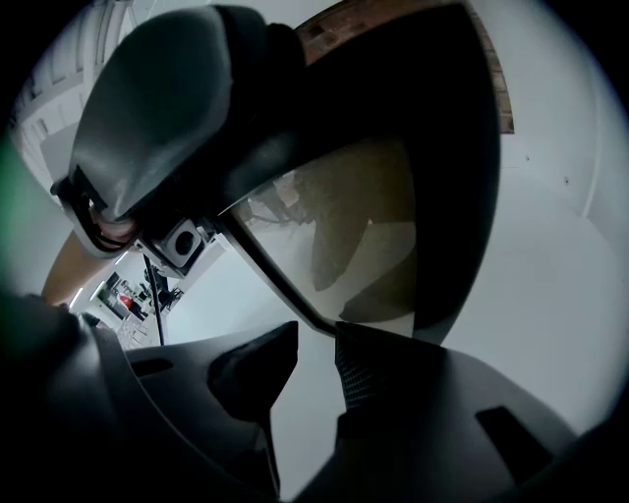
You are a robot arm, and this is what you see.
Need depth of pixel x=229, y=264 from the camera. I need it in centimetres. Number only. 46.4
Roughly how much farther back than pixel x=189, y=266 is pixel x=201, y=269 in centimetres? Number only. 87.7
Depth estimate for pixel x=201, y=300, please. I need it in centimetres. Number only. 38.2
